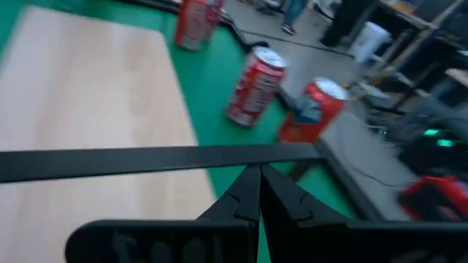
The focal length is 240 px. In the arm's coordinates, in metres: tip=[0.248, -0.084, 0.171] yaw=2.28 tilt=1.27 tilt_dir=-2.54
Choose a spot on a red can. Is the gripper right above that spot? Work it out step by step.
Red can: at (264, 72)
Where the gripper would land: (260, 174)
Error right in the image ≈ 0.046 m
Error up in the image ≈ 0.245 m
Image right, in the arm's axes = (cos(yaw), sin(yaw)) = (cos(2.28), sin(2.28)) = (-0.651, 0.759)
Image up, in the arm's axes = (-sin(yaw), cos(yaw)) = (-0.759, -0.651)
Move = error right * image right + error up * image up = 0.046 * (-0.651, 0.759) + 0.245 * (-0.759, -0.651) = (-0.216, -0.125) m
Target = tip + move = (0.248, -0.084) + (-0.216, -0.125) = (0.032, -0.209) m
Distance to move = sqrt((-0.216)^2 + (-0.125)^2) = 0.250 m
Lined up (within 0.02 m)? 0.250 >= 0.02, so no
